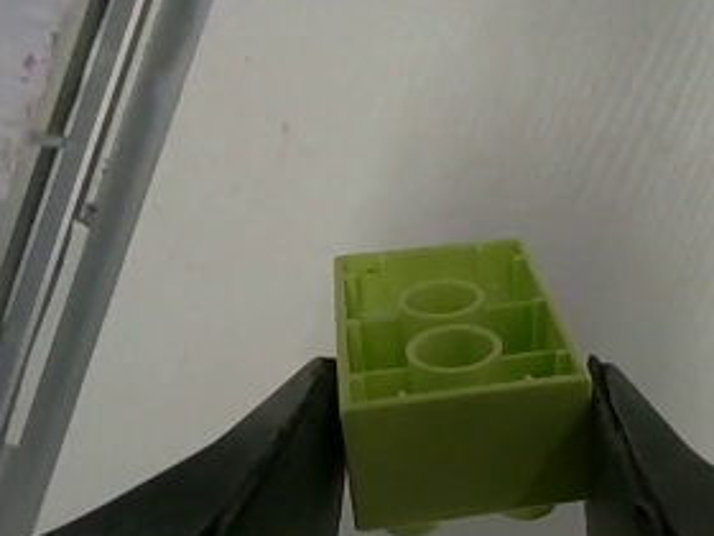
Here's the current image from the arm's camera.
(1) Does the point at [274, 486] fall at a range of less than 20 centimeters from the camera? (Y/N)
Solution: Y
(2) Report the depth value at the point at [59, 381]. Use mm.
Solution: about 318 millimeters
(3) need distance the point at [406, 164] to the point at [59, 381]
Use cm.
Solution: about 12.8 centimeters
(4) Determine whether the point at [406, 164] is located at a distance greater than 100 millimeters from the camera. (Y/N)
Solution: Y
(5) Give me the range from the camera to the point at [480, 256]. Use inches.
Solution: about 6.4 inches
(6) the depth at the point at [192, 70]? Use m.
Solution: about 0.303 meters
